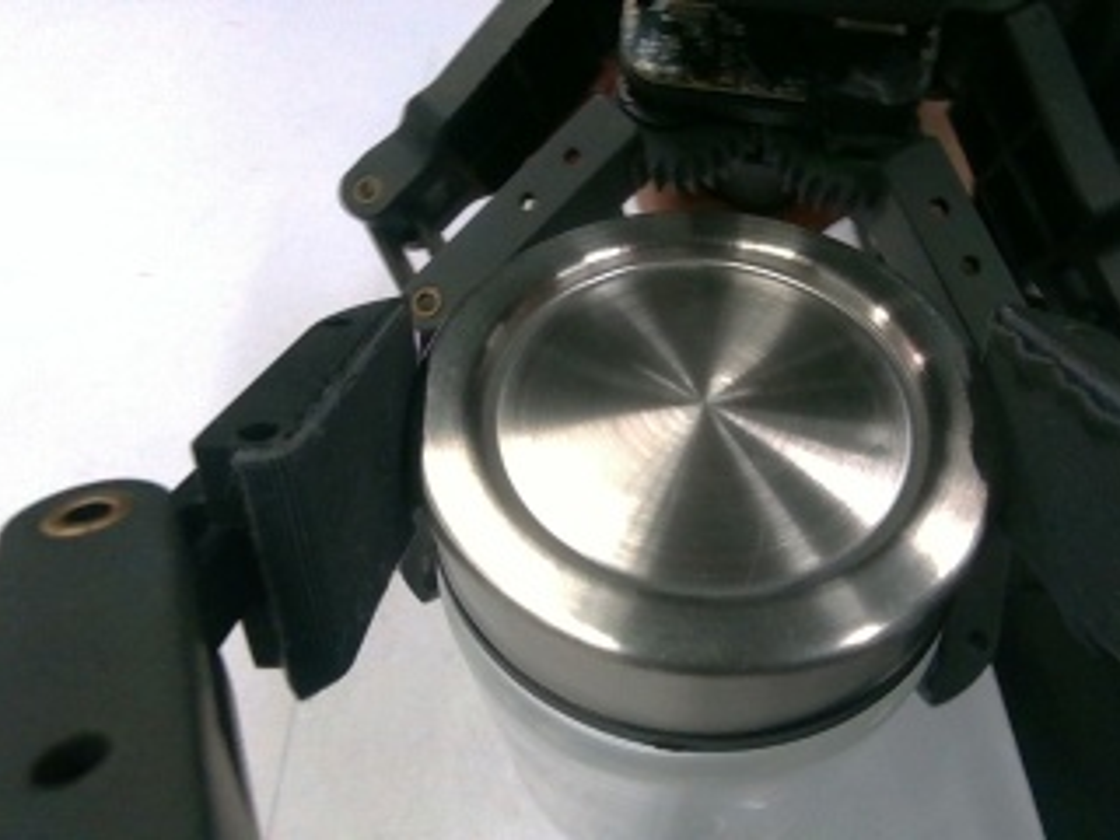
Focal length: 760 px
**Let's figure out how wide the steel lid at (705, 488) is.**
I'd say 6.2 cm.

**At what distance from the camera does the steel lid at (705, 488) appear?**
About 8.5 cm from the camera.

